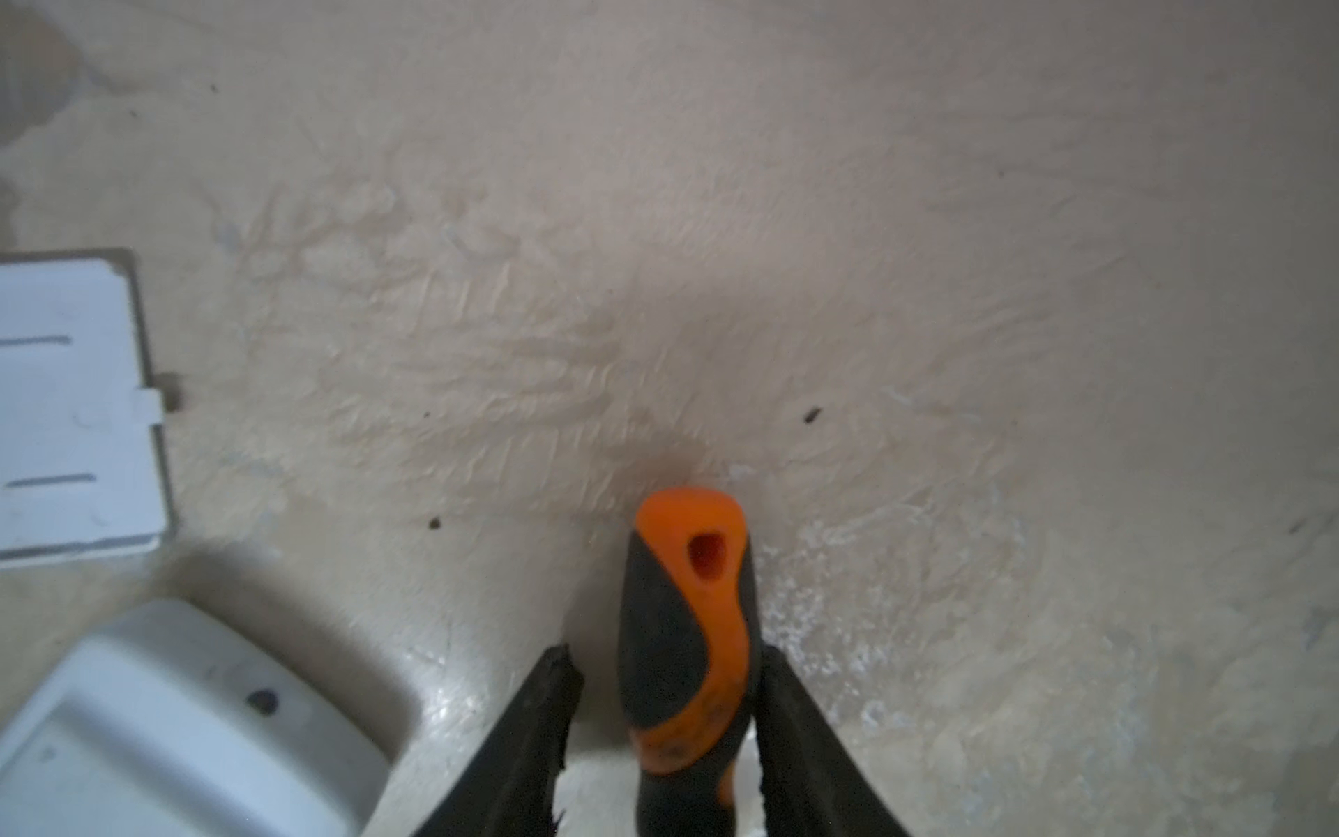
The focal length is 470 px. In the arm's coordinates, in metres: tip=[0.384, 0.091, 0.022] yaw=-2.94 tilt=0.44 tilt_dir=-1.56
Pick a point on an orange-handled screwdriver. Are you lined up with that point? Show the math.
Orange-handled screwdriver: pixel (690, 640)
Going straight down, the gripper lands at: (656, 682)
Gap right in the picture: about 0.004 m
Gap up in the picture: about 0.016 m
Picture right, in the arm's axes = (cos(yaw), sin(yaw)) = (cos(-2.94), sin(-2.94)) = (-0.980, -0.200)
Picture up, in the arm's axes = (-sin(yaw), cos(yaw)) = (0.200, -0.980)
Move = gap right * picture right + gap up * picture up = 0.004 * (-0.980, -0.200) + 0.016 * (0.200, -0.980) = (-0.001, -0.016) m
Target = tip + move = (0.384, 0.091) + (-0.001, -0.016) = (0.383, 0.075) m
Length of the move = sqrt((-0.001)^2 + (-0.016)^2) = 0.016 m
Lined up (within 0.02 m)? 0.016 < 0.02, so yes
